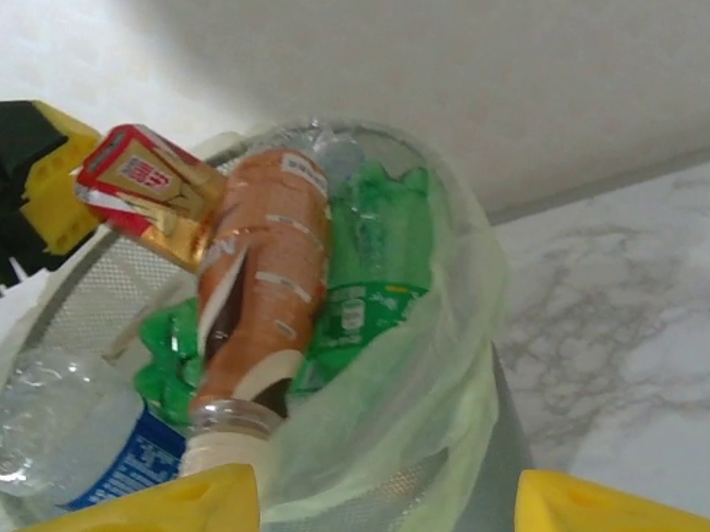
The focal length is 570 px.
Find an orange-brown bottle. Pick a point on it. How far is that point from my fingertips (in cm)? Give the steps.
Where the fingertips would meet: pixel (387, 497), depth: about 9.3 cm
Orange-brown bottle: pixel (262, 288), depth: about 22.9 cm
Forward = object depth - fingertip depth = 22.9 - 9.3 = 13.6 cm
Right of the fingertips: about -5.0 cm
Down from the fingertips: about -3.2 cm
Straight-line distance = sqrt(forward^2 + right^2 + down^2) = sqrt(13.6^2 + (-5.0)^2 + (-3.2)^2) = 14.8 cm
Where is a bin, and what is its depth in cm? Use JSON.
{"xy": [479, 404], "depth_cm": 25.0}
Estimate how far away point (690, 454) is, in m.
0.414
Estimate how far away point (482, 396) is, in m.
0.250
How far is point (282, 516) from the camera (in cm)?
18.5
